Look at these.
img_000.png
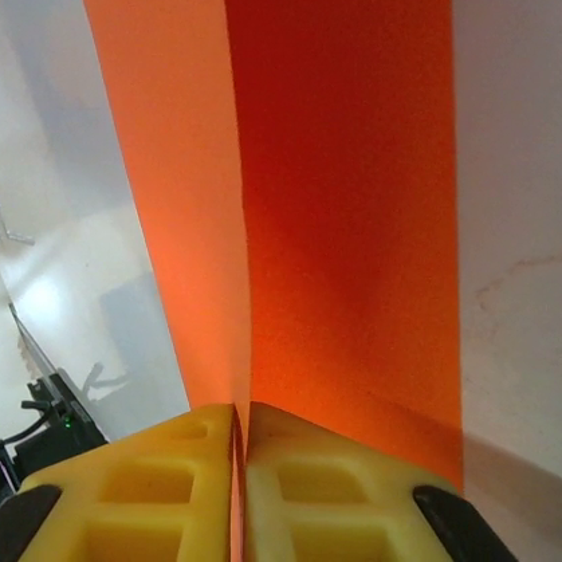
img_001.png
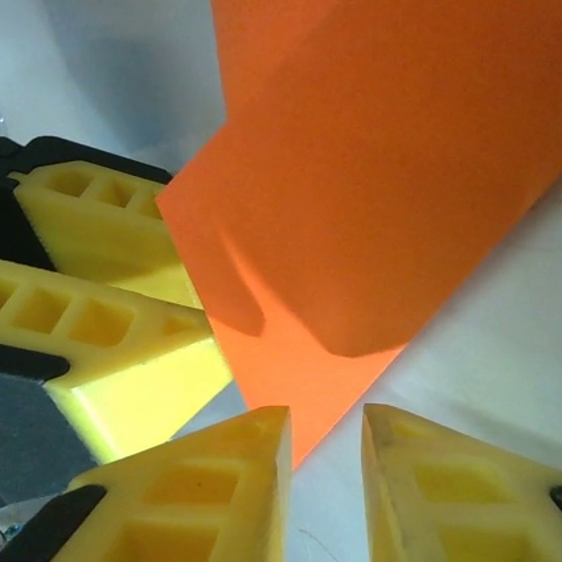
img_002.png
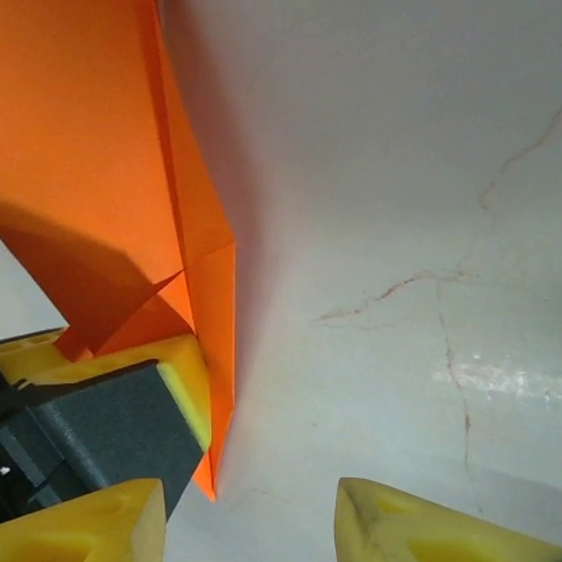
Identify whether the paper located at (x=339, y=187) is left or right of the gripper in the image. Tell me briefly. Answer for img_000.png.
Looks like right.
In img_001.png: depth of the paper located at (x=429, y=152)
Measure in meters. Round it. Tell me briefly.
Roughly 0.08 m from the viewpoint.
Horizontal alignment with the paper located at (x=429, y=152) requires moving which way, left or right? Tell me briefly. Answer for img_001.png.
Looks like right.
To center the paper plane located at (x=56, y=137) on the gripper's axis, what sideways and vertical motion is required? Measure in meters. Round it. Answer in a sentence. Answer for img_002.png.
The offset is 0.06 m to the left and 0.05 m up.
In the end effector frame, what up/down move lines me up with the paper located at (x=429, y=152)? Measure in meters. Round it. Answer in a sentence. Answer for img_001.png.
The paper located at (x=429, y=152) is 0.05 m up.
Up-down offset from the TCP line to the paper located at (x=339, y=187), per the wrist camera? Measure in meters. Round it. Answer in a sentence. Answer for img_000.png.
Go 0.04 m up.
